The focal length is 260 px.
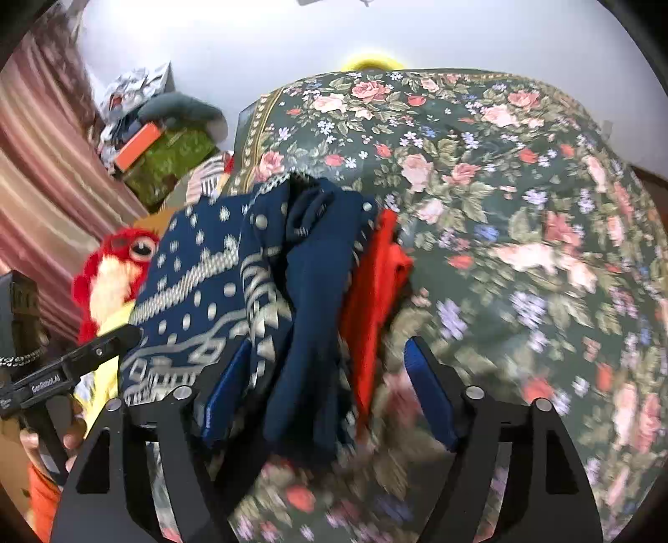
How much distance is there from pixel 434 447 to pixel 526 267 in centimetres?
13.0

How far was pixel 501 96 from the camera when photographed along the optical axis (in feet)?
0.813

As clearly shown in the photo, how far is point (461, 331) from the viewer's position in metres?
0.151

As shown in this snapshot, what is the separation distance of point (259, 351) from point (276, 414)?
29mm

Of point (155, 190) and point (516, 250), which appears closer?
point (516, 250)

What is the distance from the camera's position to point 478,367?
127mm

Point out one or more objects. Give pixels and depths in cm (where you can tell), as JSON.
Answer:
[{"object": "floral bedspread", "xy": [522, 217], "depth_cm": 18.3}, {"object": "navy garment", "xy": [259, 301]}, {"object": "striped curtain", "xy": [38, 188]}]

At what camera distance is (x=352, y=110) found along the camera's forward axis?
30.6 centimetres

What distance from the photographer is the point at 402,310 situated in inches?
7.23

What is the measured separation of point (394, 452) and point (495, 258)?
14.6cm

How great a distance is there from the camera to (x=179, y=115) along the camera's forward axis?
1.008m

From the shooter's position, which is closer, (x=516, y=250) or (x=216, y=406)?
(x=216, y=406)

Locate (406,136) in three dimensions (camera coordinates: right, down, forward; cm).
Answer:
(10.2, -17.8, 28.1)

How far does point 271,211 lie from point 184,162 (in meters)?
1.376

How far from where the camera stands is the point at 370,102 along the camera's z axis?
0.308m

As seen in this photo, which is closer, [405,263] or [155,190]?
[405,263]

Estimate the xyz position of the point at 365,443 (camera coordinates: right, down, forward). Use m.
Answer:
(0.025, 0.105, 0.137)

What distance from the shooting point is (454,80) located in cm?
30.4
